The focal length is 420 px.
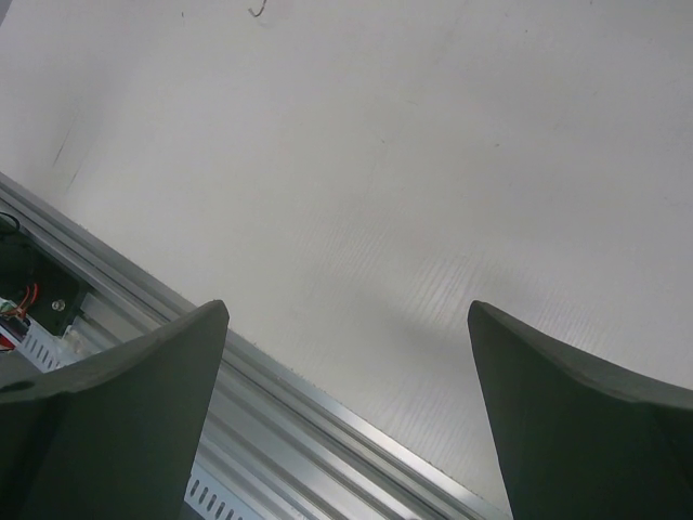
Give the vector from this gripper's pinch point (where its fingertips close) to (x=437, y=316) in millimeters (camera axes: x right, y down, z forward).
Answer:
(77, 25, 204)

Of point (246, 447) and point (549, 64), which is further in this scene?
point (246, 447)

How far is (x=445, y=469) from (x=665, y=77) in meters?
0.350

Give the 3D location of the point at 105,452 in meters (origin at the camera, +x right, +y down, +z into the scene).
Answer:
(-0.045, 0.035, 0.078)

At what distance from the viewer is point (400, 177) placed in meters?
0.376

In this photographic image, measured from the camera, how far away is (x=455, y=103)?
36.8 cm

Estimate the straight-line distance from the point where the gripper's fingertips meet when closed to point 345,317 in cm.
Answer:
23.0

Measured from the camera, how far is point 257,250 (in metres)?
0.412

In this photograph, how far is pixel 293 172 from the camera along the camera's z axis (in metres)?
0.409

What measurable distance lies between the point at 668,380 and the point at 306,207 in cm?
31.8

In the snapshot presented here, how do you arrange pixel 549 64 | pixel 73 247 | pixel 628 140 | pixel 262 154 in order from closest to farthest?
pixel 628 140
pixel 549 64
pixel 262 154
pixel 73 247

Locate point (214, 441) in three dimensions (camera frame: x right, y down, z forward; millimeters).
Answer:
(-128, 169, 405)

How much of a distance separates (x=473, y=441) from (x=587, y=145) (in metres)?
0.251

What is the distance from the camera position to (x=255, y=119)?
1.410ft

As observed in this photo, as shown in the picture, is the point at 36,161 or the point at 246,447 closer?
the point at 246,447

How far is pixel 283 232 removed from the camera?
0.406 meters

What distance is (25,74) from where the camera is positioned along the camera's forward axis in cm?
54.9

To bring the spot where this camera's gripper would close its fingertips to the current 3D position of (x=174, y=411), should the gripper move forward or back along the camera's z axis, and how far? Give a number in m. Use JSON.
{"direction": "back", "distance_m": 0.041}

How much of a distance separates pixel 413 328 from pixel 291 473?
6.75 inches

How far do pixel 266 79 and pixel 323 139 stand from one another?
95mm

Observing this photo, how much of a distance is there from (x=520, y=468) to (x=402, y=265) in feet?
0.870

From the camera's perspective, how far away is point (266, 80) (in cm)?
43.1

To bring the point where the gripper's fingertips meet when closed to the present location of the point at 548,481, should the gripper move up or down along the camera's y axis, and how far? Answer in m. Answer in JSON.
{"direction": "down", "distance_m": 0.030}

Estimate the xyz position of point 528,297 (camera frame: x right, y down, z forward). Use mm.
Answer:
(143, 25, 332)

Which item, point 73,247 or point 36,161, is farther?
point 36,161

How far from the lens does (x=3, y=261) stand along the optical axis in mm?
455

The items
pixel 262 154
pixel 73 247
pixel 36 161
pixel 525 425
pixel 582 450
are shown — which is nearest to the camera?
pixel 582 450
